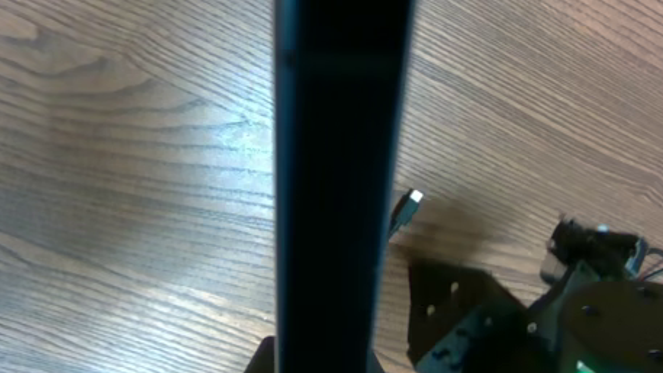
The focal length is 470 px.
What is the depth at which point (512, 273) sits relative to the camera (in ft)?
1.32

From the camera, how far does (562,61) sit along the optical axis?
387 millimetres

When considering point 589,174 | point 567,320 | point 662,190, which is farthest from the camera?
point 662,190

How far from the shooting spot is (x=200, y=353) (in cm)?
32.2

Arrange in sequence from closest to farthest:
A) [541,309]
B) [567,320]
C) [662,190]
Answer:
[567,320] → [541,309] → [662,190]

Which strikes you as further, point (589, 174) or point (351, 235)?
point (589, 174)

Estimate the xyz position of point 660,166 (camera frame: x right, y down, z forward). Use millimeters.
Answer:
(291, -18, 438)

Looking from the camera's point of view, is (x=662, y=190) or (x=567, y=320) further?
(x=662, y=190)

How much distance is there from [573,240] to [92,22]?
305 millimetres

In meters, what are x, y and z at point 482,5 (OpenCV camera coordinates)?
(0.110, -0.133, 0.356)

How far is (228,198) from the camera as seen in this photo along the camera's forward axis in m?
0.31

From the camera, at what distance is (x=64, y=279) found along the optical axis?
0.29 m

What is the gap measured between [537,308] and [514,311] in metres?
0.01

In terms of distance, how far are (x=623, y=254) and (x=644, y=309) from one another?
93mm

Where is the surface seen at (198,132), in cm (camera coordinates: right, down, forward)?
(-8.7, -3.5, 30.1)

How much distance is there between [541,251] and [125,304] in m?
0.33

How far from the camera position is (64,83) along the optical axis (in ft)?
0.89

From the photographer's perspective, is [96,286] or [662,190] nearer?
[96,286]

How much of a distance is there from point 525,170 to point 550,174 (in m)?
0.03

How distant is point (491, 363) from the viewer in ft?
0.86

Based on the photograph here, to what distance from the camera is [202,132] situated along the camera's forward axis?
0.30 metres

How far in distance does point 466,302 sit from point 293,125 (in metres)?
0.25

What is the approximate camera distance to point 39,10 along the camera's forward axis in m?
0.26
